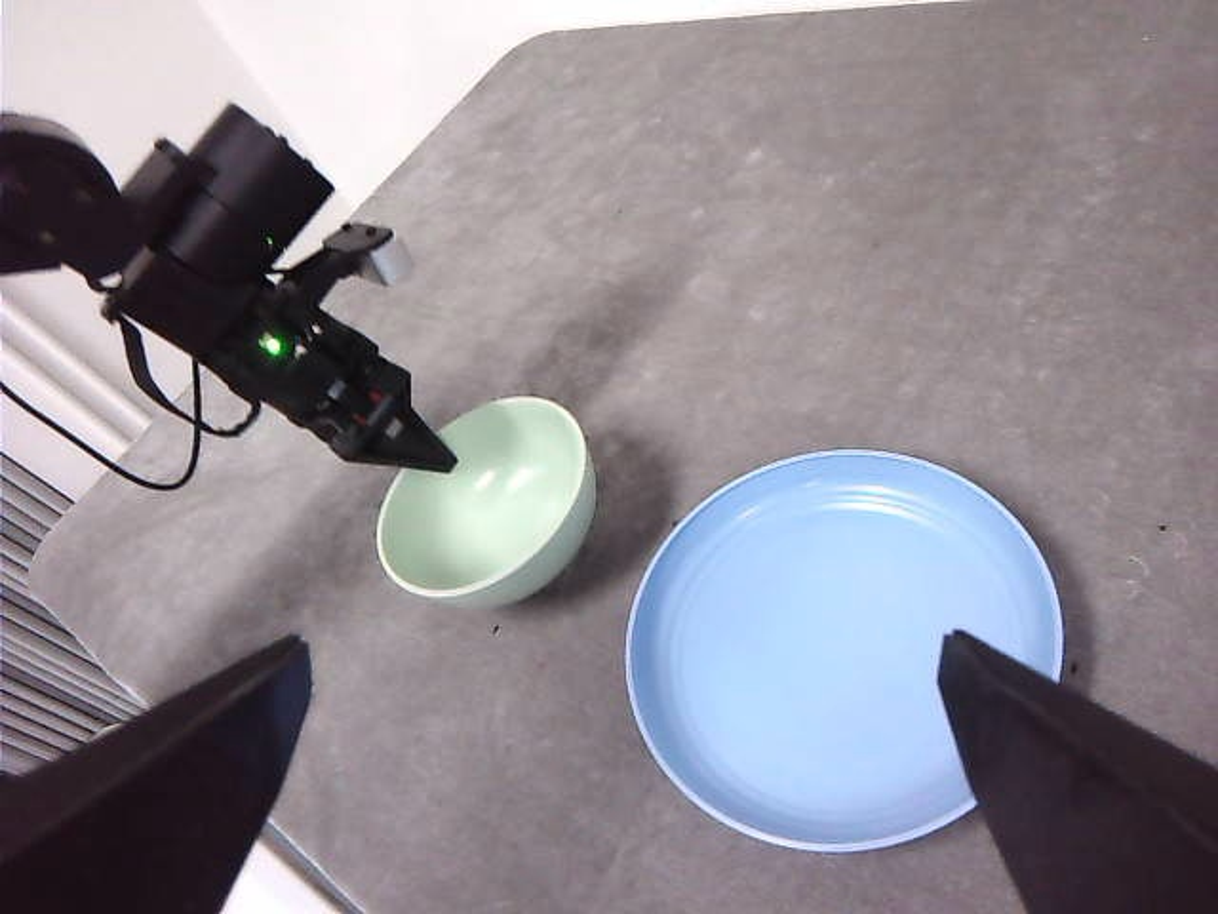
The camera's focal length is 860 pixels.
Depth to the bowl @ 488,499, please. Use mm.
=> Around 534 mm.
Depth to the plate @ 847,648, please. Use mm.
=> Around 409 mm.
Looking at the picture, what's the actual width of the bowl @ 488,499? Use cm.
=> 13.1 cm or so.
